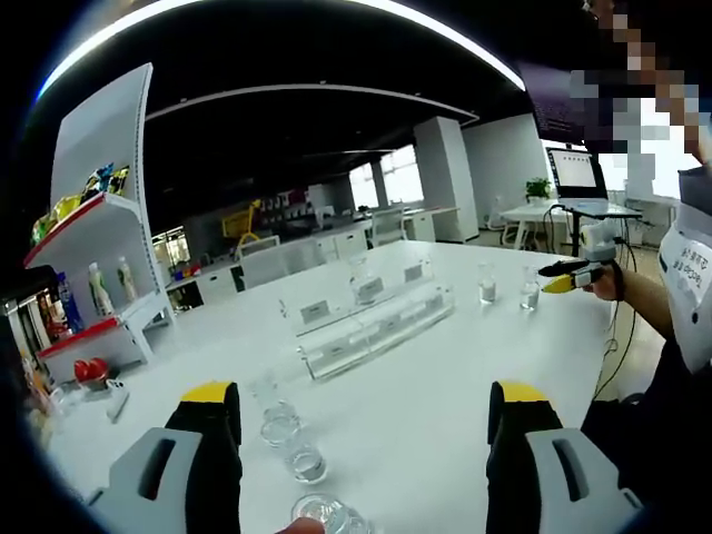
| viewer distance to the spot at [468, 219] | 428.3 cm |
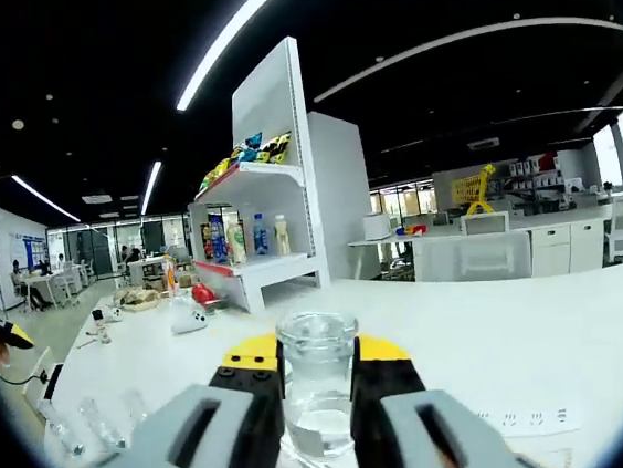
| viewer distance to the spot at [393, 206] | 511.1 cm |
